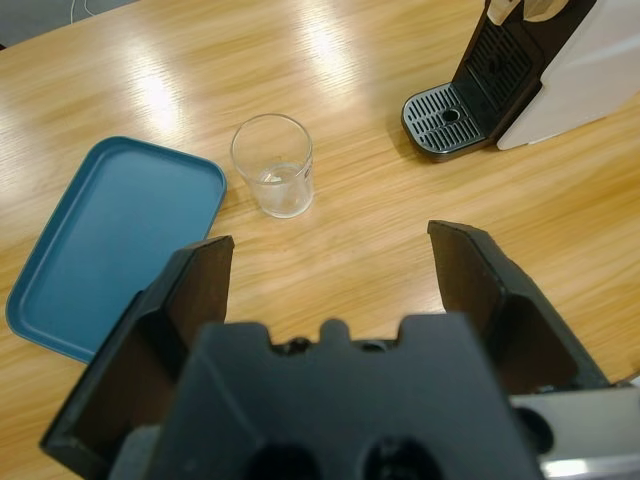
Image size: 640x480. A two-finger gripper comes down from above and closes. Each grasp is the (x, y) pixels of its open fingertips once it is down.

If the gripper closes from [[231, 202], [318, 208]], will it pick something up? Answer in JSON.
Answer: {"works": false, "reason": "slips"}

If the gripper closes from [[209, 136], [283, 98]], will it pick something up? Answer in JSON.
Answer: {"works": false, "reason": "misses"}

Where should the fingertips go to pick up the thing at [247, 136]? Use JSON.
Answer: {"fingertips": [[229, 171], [319, 148]]}

